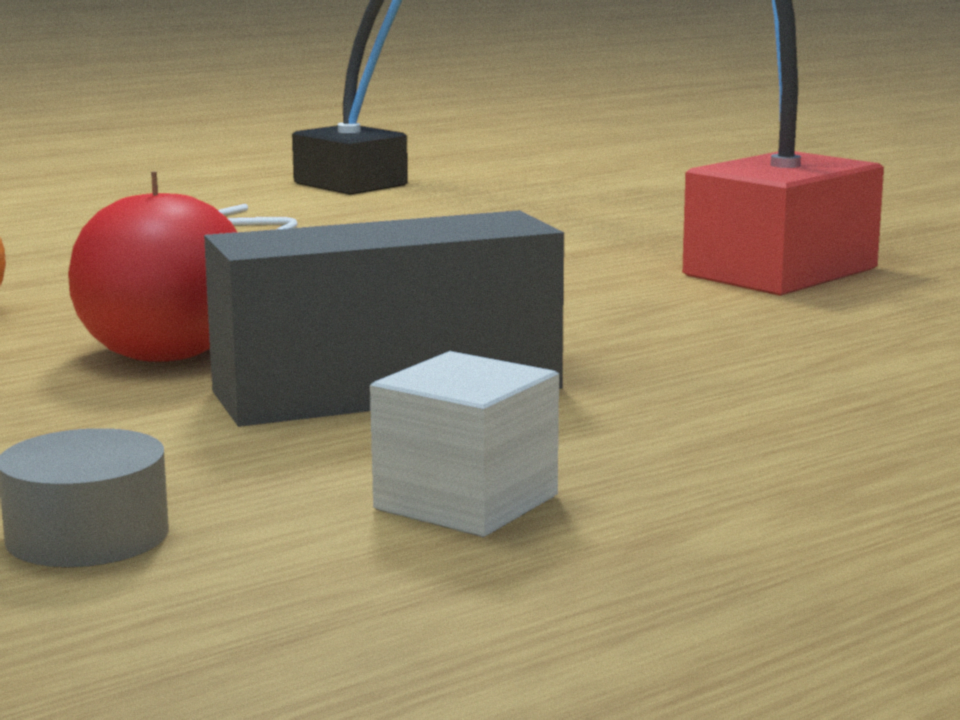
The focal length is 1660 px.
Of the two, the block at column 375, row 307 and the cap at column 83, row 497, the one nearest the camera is the cap.
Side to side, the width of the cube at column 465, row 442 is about 6.2 cm.
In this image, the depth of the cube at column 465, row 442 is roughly 52.3 cm.
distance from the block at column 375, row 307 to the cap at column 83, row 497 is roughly 17.3 cm
